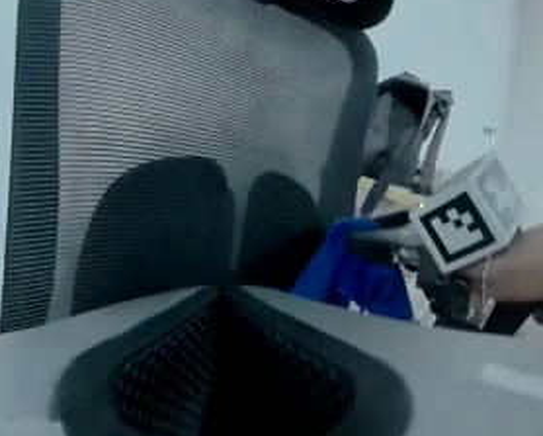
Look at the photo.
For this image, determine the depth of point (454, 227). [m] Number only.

0.252

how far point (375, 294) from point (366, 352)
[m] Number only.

0.340

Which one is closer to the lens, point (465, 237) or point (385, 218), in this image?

point (465, 237)

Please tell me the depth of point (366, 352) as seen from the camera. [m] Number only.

0.076

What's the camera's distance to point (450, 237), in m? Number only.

0.257

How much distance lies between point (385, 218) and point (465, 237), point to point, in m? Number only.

0.128

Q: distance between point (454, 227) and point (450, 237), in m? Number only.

0.010

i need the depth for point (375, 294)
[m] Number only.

0.392

